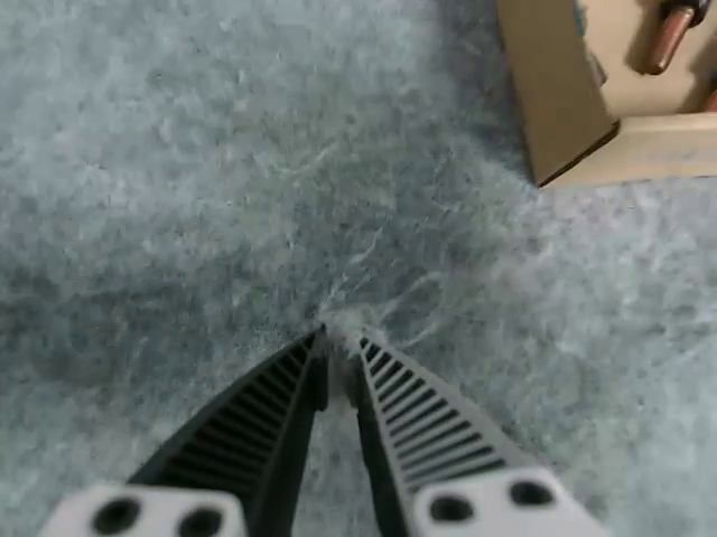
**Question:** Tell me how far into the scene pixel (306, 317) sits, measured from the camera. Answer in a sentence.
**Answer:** Relative to the camera, pixel (306, 317) sits at a depth of 17.3 cm.

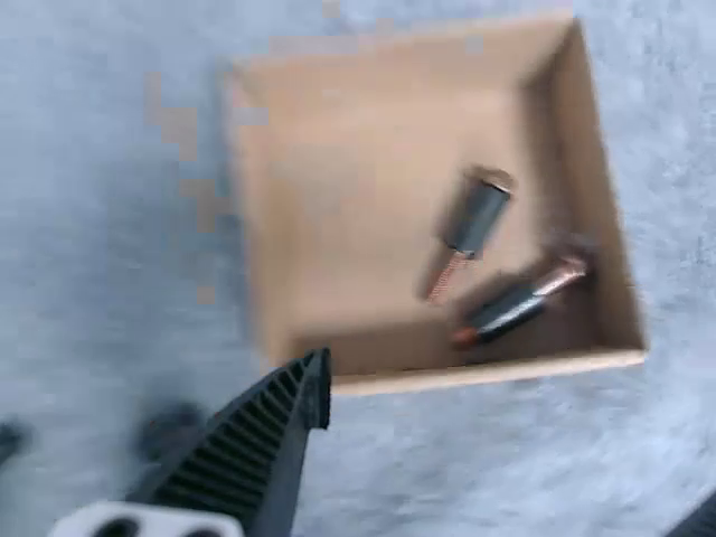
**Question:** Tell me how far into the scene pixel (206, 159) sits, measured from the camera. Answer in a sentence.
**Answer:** Relative to the camera, pixel (206, 159) sits at a depth of 28.2 cm.

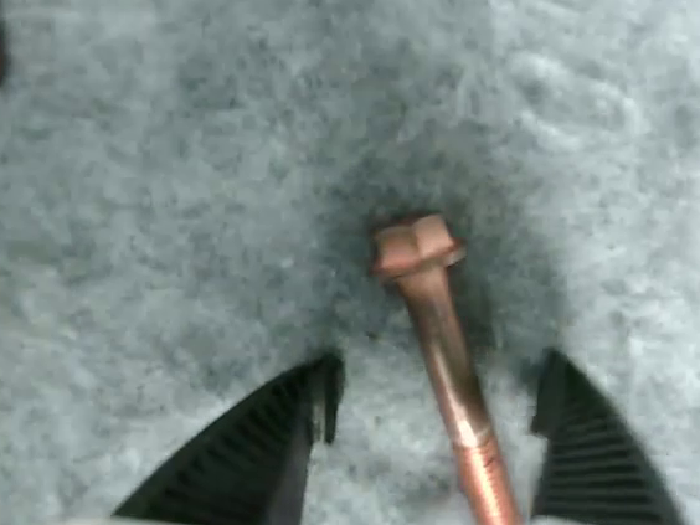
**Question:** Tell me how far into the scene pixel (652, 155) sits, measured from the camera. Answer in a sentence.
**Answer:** Relative to the camera, pixel (652, 155) sits at a depth of 11.1 cm.

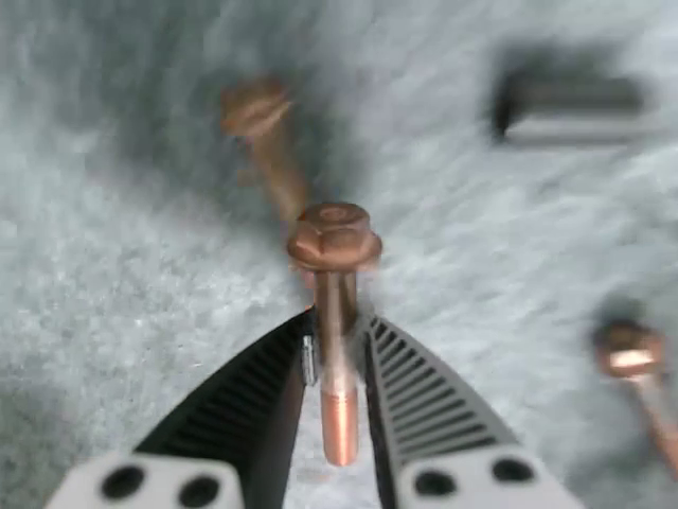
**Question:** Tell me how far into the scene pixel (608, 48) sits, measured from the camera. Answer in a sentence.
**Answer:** Relative to the camera, pixel (608, 48) sits at a depth of 12.9 cm.

